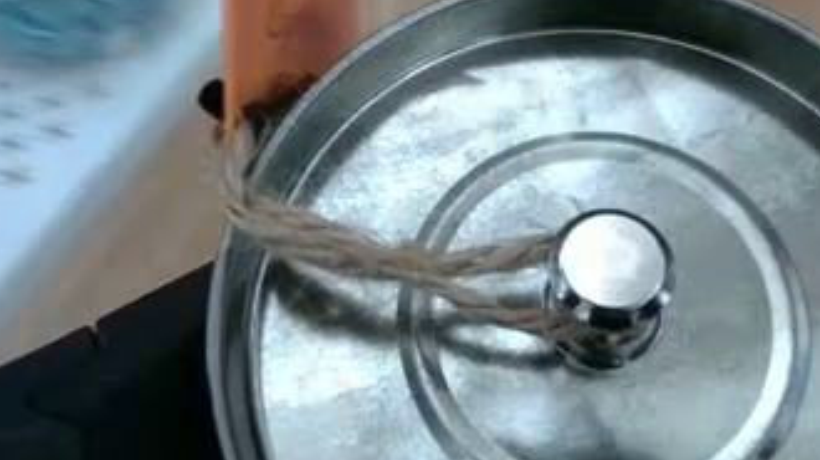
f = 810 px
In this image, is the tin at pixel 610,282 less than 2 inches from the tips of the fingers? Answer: yep
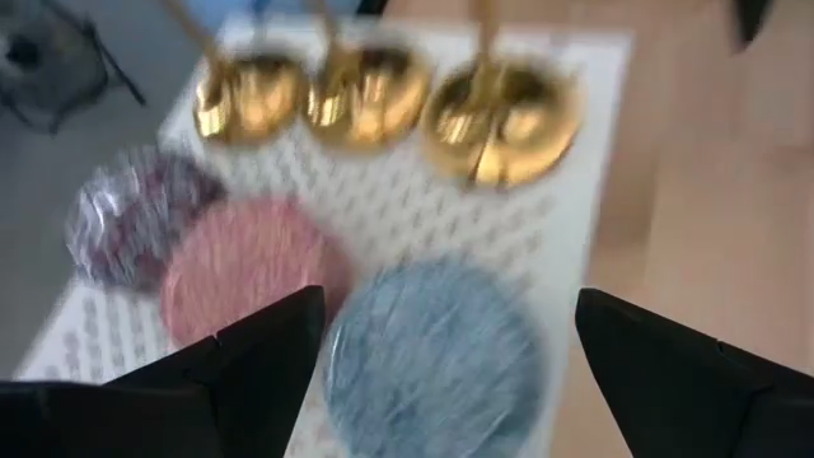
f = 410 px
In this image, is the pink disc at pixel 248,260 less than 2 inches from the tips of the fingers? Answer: nope
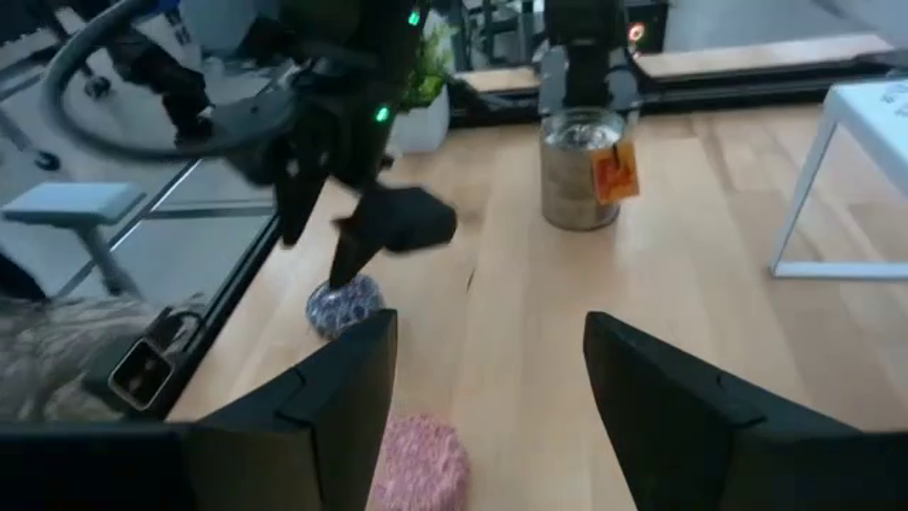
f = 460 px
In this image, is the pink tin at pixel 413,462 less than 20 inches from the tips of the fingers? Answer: yep
